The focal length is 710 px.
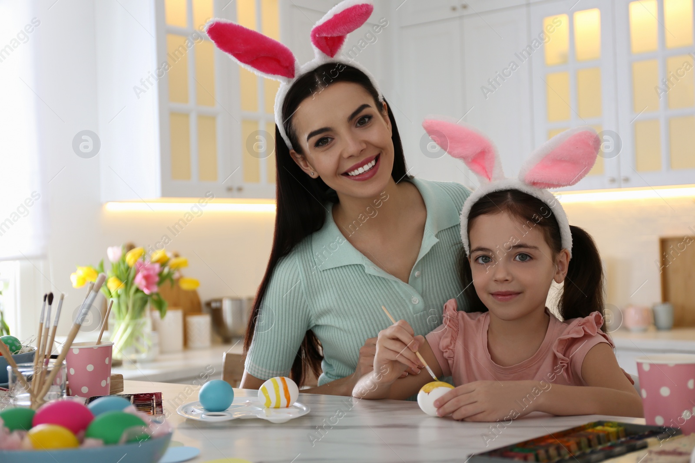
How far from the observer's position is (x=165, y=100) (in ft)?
9.25

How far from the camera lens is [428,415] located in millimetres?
1078

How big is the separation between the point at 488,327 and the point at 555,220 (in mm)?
265

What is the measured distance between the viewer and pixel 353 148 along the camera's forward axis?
1.53 meters

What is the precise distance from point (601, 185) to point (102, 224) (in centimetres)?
217

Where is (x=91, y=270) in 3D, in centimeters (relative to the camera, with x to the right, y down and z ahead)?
(-96, 15, 267)

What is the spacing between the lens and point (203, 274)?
3354mm

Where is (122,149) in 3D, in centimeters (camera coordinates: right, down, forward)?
(-93, -34, 293)

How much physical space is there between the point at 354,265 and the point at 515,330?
0.39m

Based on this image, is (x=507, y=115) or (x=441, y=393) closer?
(x=441, y=393)

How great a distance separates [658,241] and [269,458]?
9.68 feet

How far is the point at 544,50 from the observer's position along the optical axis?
3.31m

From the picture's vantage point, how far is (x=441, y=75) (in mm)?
3623

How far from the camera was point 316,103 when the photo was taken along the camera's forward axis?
5.18 ft

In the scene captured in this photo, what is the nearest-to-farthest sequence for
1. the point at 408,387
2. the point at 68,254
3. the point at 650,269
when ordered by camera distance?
the point at 408,387 < the point at 68,254 < the point at 650,269

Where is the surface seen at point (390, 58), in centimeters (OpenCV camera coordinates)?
(23, -92, 378)

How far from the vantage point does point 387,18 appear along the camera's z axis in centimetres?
377

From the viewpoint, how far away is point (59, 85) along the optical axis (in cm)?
288

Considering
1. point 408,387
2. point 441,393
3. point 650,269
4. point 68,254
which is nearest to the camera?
point 441,393

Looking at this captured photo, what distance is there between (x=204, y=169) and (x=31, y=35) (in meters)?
0.83

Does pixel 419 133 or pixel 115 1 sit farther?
pixel 419 133

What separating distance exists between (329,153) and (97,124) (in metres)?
1.77

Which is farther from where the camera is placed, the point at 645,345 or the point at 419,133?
the point at 419,133
